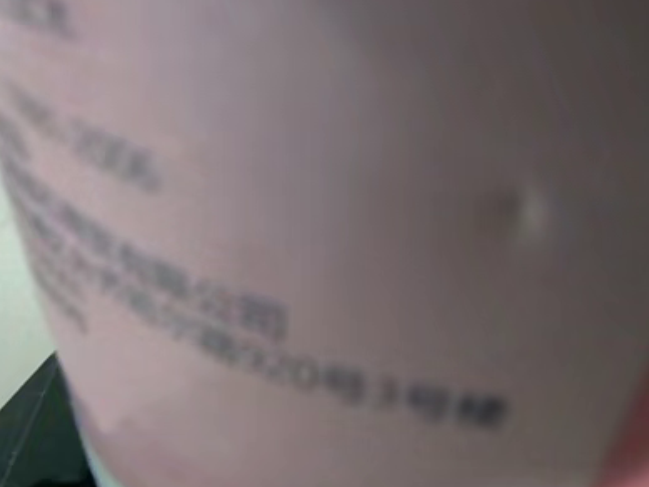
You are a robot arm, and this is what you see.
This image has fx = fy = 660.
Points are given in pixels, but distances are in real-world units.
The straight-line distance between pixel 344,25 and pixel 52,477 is fifty millimetres.
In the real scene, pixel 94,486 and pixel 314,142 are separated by forty-two millimetres, point to point.
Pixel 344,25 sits forty-four millimetres from the camera.
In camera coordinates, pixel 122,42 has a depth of forty-nine millimetres.
